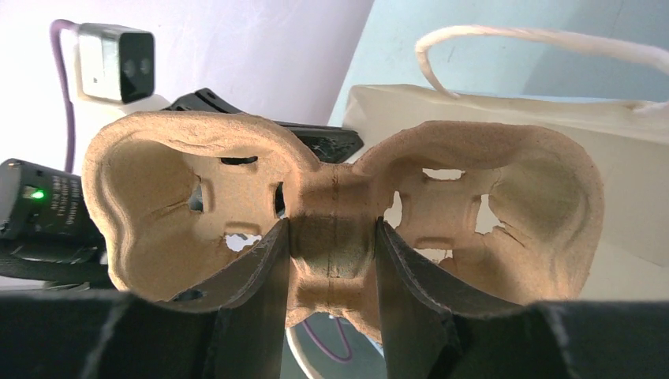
Prompt: Depth to the spot at (633, 128), please.
Response: About 12.7 in

Prompt: So which is further, the spot at (277, 263) or the spot at (116, 154)?
Response: The spot at (116, 154)

Prompt: Please tell me the depth of the spot at (345, 264) as seen from the camera.
Response: About 5.8 in

Prompt: Say whether the spot at (568, 291) is located less than 3 in from the camera that shot this.
Response: No

